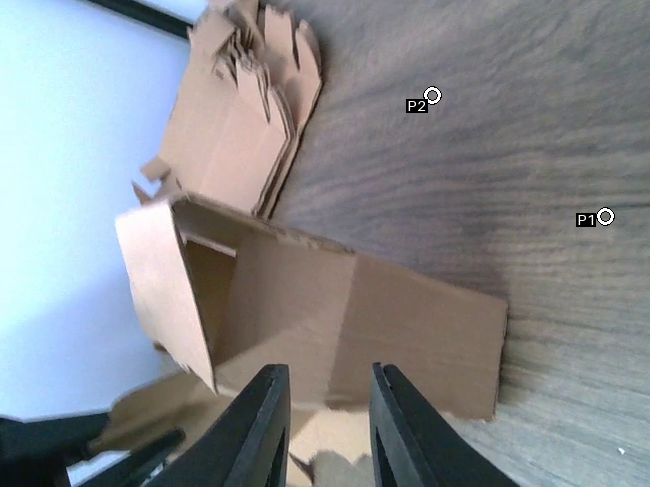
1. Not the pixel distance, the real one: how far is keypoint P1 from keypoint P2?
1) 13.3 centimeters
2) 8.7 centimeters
1
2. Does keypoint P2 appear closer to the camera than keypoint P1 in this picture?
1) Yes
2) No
2
